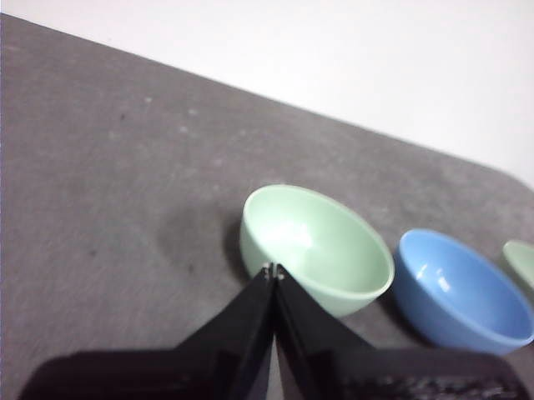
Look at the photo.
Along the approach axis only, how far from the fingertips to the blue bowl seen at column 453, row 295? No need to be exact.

Approximately 23 cm.

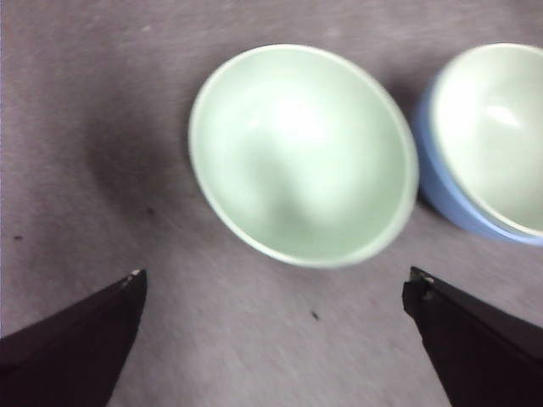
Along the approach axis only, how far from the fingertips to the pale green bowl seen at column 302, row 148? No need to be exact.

Approximately 16 cm.

